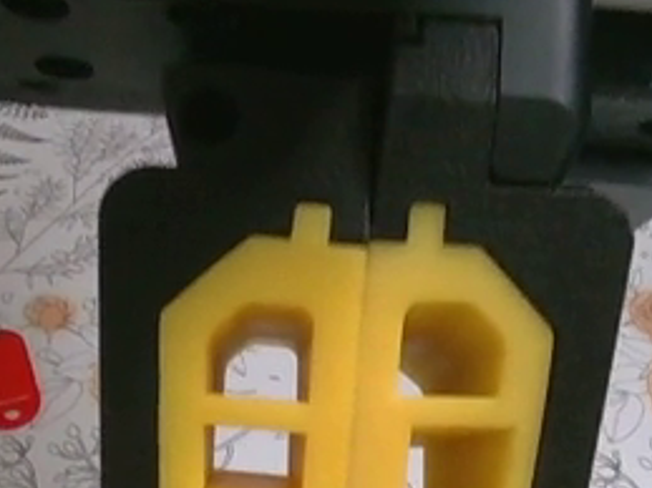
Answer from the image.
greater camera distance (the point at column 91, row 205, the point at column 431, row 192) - the point at column 91, row 205
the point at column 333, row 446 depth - 9.8 cm
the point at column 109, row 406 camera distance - 9.6 cm
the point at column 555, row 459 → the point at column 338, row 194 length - 3.5 cm
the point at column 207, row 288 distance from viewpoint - 9.5 cm
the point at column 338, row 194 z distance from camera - 9.6 cm
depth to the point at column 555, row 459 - 9.9 cm
